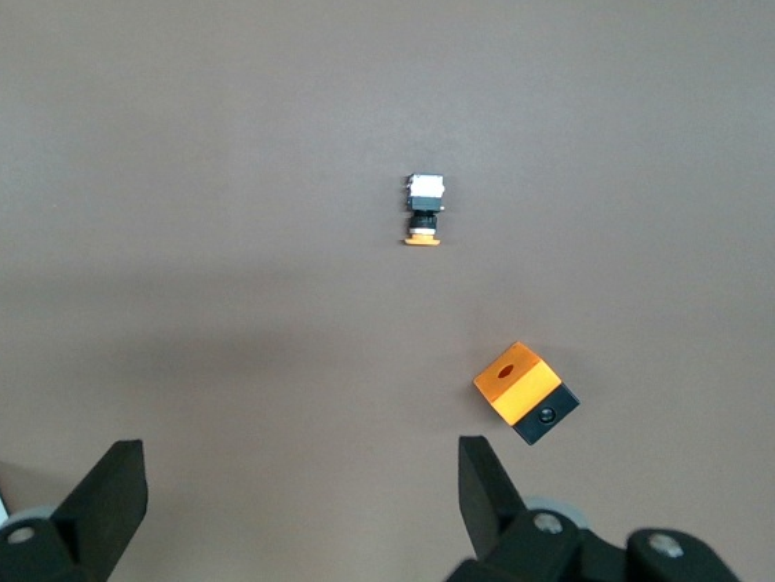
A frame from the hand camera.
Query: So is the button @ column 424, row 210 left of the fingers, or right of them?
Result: right
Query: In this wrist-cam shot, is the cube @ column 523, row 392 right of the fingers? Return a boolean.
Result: true
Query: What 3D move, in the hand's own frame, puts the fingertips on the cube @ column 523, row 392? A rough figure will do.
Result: right by 21 centimetres; down by 13 centimetres; forward by 38 centimetres
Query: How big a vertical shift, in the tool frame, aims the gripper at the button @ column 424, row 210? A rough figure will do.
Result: up by 6 centimetres
